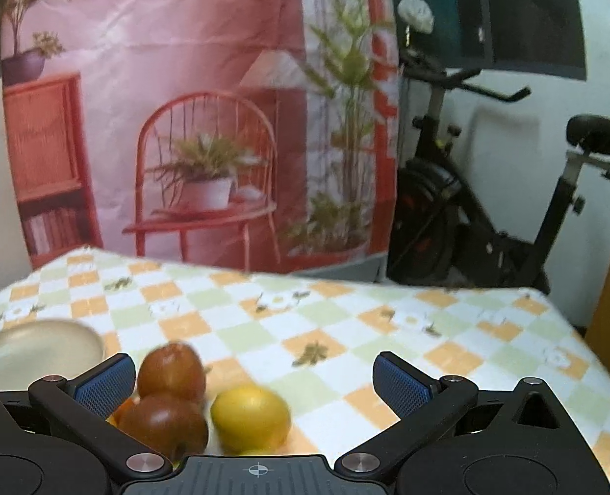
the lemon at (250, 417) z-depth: 23.6 centimetres.
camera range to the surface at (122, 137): 81.7 centimetres.
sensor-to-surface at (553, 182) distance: 111.2 centimetres.
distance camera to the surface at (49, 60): 64.4 centimetres.
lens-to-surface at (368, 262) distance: 141.6 centimetres.
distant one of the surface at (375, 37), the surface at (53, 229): The surface at (375, 37).
